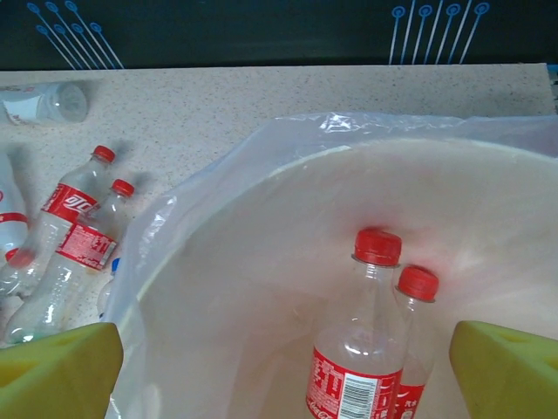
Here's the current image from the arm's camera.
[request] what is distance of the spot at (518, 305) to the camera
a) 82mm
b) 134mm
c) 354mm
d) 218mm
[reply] d
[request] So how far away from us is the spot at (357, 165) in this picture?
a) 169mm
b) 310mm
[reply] a
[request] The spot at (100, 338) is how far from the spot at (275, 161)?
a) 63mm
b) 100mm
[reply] b
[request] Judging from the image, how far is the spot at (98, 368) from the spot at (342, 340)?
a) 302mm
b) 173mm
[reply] b
